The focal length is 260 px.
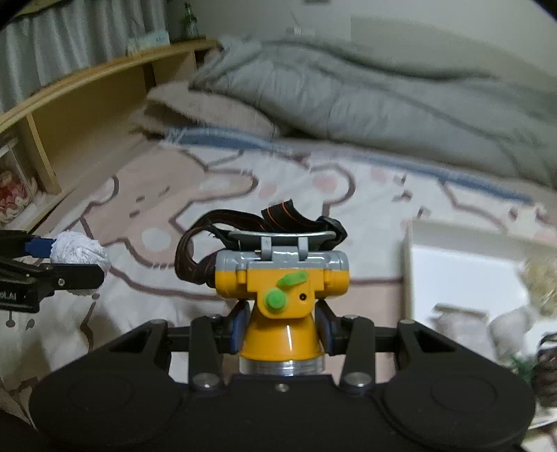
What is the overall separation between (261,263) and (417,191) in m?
0.401

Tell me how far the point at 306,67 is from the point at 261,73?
156 mm

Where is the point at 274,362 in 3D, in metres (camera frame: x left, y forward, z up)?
(0.004, 0.102, -0.052)

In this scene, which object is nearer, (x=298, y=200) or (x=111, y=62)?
(x=298, y=200)

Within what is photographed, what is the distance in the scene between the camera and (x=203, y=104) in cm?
60.6

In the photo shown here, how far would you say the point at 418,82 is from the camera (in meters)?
0.610

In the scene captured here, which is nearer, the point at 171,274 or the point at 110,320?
the point at 110,320

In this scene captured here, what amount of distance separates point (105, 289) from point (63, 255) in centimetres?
19.8

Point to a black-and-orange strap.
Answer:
[264,217]

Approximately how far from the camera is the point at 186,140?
619 millimetres

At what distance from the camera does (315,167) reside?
0.480 metres

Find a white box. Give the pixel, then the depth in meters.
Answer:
(463, 271), 0.298 meters

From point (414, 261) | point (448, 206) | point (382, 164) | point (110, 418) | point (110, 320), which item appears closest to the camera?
point (110, 418)

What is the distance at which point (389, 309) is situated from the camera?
27.2 cm

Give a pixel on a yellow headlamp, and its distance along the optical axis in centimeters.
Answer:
[280,288], 11.0 centimeters

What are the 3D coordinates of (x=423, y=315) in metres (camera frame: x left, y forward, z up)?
(-0.161, 0.260, -0.086)

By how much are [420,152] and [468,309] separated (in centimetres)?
45.9

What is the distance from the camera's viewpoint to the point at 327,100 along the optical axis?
0.600 m

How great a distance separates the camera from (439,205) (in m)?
0.392

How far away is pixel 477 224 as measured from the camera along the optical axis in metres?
0.358
